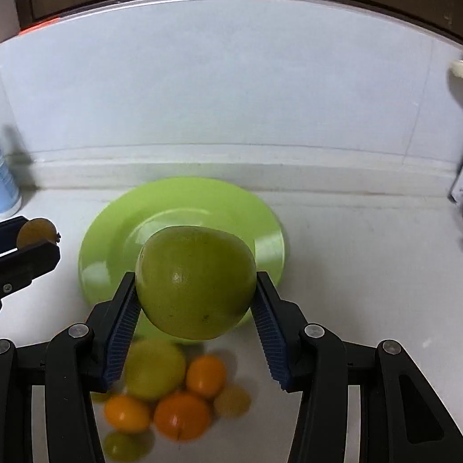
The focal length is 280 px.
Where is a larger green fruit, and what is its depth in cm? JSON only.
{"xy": [195, 276], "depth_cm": 9.1}
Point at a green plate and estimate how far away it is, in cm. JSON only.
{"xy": [113, 242], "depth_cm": 29.9}
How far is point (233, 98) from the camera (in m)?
0.303
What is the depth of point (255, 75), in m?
0.281
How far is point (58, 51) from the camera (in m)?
0.274
